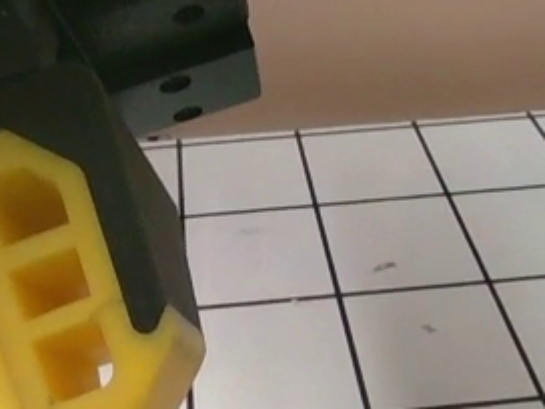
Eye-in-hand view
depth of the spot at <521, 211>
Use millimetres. ~588 millimetres
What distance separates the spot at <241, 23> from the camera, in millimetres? ~152 millimetres
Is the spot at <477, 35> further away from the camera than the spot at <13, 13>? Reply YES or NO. YES
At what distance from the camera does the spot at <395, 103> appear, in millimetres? ~755 millimetres
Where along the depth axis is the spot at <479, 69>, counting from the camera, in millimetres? ~748 millimetres
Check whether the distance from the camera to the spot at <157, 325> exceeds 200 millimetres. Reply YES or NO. NO
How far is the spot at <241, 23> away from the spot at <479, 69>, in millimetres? ~633 millimetres
